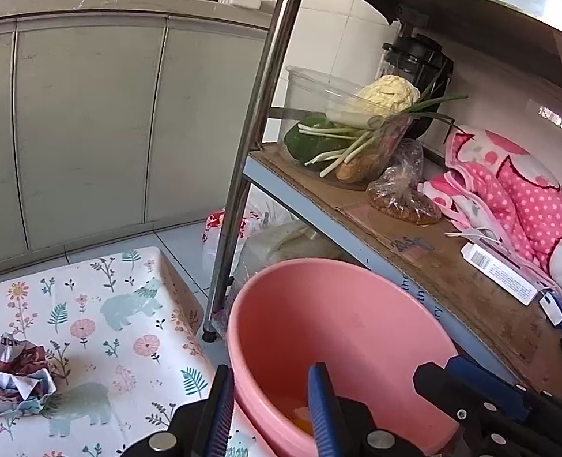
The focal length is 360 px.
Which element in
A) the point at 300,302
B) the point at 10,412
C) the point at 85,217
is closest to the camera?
the point at 10,412

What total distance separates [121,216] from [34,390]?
95.7 cm

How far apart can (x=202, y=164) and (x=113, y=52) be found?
0.502m

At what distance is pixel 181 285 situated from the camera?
41.3cm

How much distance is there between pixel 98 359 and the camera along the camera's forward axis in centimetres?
24.6

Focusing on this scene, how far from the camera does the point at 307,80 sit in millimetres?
502

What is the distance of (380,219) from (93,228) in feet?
2.884

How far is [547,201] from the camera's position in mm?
504

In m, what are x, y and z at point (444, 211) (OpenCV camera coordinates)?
(0.287, -0.038, 0.582)

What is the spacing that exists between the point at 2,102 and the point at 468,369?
0.977m

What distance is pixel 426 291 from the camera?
1.339 ft

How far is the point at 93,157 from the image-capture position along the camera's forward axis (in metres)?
0.886

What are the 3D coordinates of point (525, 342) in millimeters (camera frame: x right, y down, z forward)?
(307, 127, 350)

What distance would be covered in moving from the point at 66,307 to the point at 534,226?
0.697 m

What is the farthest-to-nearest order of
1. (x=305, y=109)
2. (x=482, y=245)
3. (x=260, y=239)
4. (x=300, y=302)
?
(x=260, y=239) → (x=305, y=109) → (x=482, y=245) → (x=300, y=302)

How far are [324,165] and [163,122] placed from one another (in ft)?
2.072

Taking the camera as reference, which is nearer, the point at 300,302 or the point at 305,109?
the point at 300,302

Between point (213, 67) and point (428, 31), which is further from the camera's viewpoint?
point (213, 67)

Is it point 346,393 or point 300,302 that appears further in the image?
point 346,393

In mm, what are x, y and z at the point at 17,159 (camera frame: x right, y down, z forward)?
(-670, -209, 724)

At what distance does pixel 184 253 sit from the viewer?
3.807 feet

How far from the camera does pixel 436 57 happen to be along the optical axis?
571 millimetres

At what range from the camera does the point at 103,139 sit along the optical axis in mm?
882
